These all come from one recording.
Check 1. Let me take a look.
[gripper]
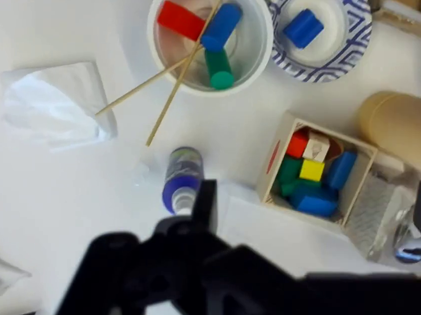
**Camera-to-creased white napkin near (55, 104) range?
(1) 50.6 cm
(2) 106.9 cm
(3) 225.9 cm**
(1) 50.6 cm

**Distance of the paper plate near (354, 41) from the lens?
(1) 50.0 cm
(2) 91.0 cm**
(1) 50.0 cm

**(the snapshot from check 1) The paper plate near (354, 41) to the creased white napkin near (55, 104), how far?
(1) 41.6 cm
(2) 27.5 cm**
(1) 41.6 cm

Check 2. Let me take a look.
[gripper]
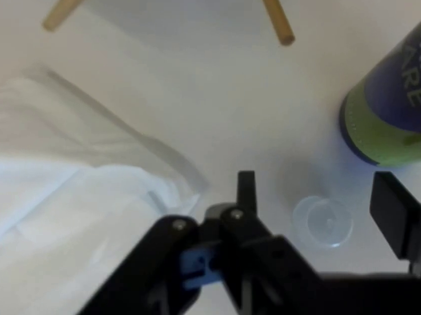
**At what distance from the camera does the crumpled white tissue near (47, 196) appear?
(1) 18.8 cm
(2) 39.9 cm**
(1) 18.8 cm

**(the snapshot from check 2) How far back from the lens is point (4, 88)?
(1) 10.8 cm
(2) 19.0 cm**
(2) 19.0 cm

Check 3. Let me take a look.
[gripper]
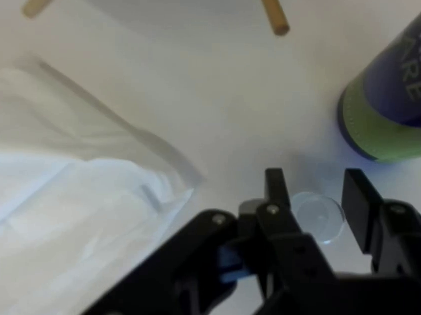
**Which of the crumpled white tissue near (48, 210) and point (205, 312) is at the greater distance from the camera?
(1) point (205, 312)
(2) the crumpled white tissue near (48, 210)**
(2) the crumpled white tissue near (48, 210)

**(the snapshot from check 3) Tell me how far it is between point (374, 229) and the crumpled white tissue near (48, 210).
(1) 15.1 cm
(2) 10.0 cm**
(1) 15.1 cm

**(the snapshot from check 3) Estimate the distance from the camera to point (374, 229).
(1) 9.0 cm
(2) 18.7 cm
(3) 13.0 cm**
(3) 13.0 cm

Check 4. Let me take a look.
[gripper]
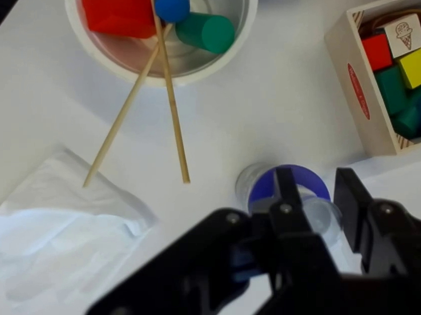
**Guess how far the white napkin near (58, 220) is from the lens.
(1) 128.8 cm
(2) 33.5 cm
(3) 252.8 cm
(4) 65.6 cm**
(2) 33.5 cm

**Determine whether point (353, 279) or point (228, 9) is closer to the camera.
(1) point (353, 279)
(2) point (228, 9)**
(1) point (353, 279)

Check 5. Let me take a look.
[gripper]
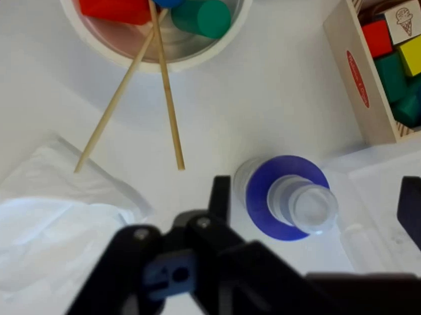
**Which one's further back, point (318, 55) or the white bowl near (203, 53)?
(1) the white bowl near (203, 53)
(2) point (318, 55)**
(2) point (318, 55)

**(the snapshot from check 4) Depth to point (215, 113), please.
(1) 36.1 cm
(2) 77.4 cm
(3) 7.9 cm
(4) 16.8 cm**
(1) 36.1 cm

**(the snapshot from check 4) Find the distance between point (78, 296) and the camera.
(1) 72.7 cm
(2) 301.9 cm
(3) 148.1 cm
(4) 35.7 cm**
(4) 35.7 cm

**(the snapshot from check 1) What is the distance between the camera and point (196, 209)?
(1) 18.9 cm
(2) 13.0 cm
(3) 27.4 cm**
(2) 13.0 cm

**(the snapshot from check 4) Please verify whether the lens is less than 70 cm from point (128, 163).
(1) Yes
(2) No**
(1) Yes

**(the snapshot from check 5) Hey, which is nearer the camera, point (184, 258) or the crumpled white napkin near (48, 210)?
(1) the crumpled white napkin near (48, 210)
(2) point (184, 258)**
(2) point (184, 258)

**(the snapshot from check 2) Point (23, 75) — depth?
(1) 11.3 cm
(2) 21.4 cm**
(2) 21.4 cm

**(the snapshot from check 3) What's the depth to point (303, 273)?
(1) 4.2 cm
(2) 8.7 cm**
(2) 8.7 cm

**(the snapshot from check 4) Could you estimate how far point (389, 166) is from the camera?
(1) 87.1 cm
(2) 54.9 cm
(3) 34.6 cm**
(3) 34.6 cm

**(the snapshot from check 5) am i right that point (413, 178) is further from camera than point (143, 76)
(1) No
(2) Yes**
(1) No

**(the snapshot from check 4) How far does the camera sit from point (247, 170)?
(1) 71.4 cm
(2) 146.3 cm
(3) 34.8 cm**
(3) 34.8 cm

